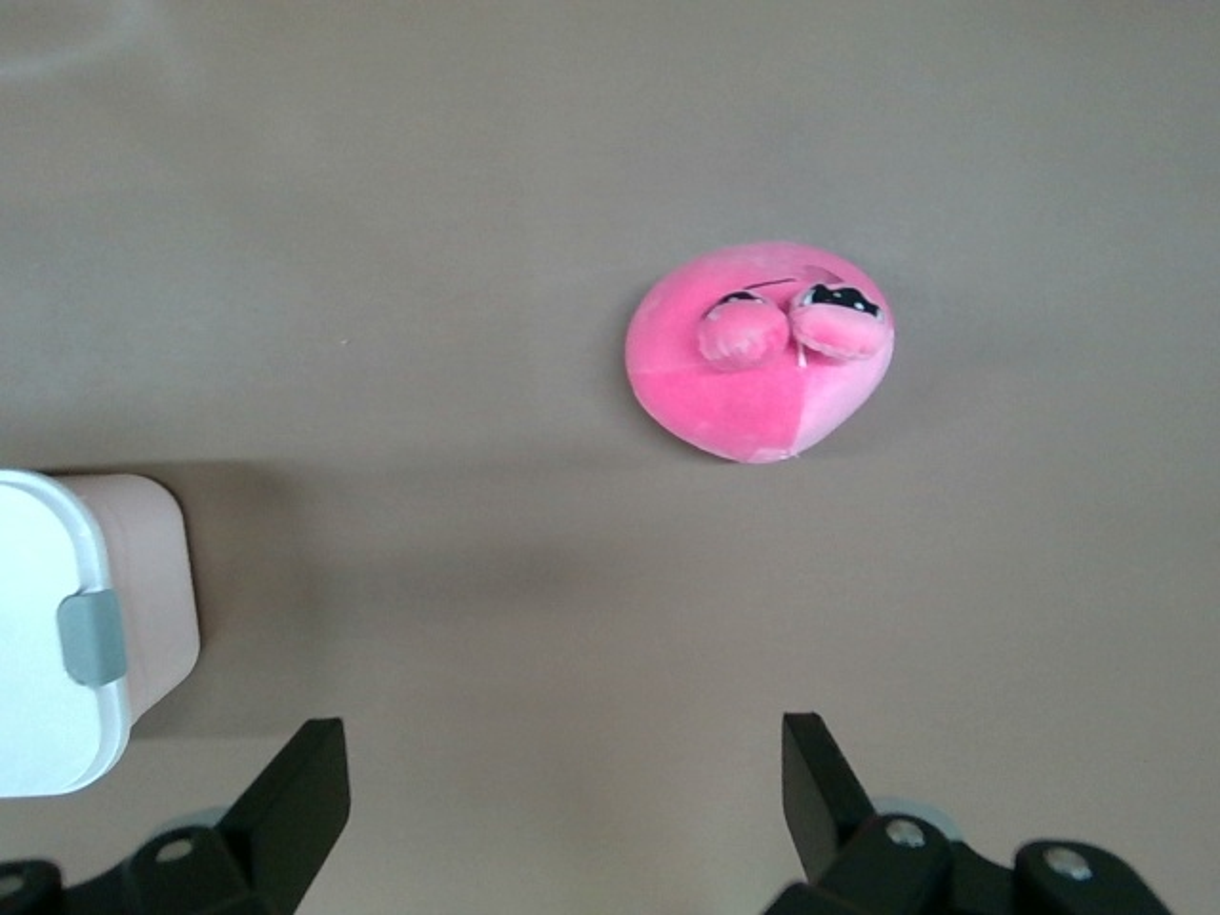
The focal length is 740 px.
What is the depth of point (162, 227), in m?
0.615
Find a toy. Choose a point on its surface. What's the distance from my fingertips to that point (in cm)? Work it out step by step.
Where the fingertips would meet: pixel (565, 729), depth ≈ 16.4 cm
Toy: pixel (763, 351), depth ≈ 40.7 cm
Ahead = object depth - fingertip depth = 40.7 - 16.4 = 24.3 cm
Right of the fingertips ≈ 9.3 cm
Down from the fingertips ≈ -12.0 cm
Straight-line distance = √(ahead² + right² + down²) = √(24.3² + 9.3² + (-12.0)²) = 28.7 cm
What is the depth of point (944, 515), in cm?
60.9
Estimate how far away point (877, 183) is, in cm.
57.4
